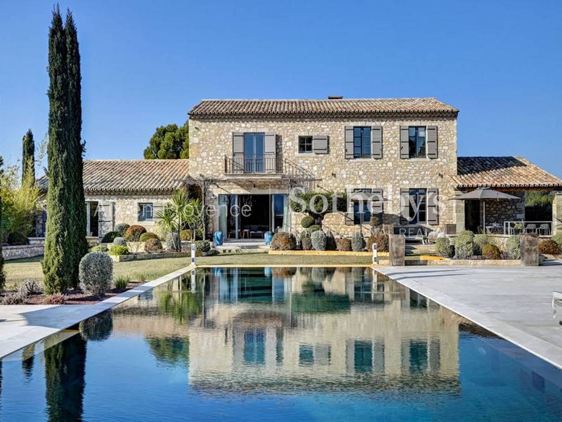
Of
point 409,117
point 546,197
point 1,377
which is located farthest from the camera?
point 546,197

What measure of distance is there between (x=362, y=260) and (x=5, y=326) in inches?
540

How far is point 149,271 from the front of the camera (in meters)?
16.1

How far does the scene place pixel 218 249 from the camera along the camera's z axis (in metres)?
23.4

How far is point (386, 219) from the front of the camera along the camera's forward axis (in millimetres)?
26420

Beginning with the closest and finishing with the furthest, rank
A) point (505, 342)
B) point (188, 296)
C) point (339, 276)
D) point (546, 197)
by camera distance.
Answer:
point (505, 342)
point (188, 296)
point (339, 276)
point (546, 197)

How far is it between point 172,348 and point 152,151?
36.8 metres

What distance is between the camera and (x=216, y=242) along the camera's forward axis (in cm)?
2445

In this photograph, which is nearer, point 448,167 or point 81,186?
point 81,186

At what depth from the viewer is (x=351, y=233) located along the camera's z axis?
2653 cm

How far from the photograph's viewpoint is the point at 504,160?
28360 mm

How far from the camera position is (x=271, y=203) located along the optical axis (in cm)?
2682

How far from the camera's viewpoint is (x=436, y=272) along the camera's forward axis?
15.3m

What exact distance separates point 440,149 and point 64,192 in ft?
65.5

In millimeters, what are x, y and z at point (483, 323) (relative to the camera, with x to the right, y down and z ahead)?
(2779, 1546, 7785)

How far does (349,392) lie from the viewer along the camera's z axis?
4.84 metres

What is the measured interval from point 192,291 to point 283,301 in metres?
2.36

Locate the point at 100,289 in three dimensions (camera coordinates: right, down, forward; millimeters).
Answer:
(-3452, 1499, 10666)

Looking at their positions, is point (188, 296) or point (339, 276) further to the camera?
point (339, 276)

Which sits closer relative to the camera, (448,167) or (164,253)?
(164,253)

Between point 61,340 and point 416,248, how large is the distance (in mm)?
17930

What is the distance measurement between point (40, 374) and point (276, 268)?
39.6 ft

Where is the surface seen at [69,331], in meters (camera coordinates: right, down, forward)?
(-2.81, 1.60, 7.42)
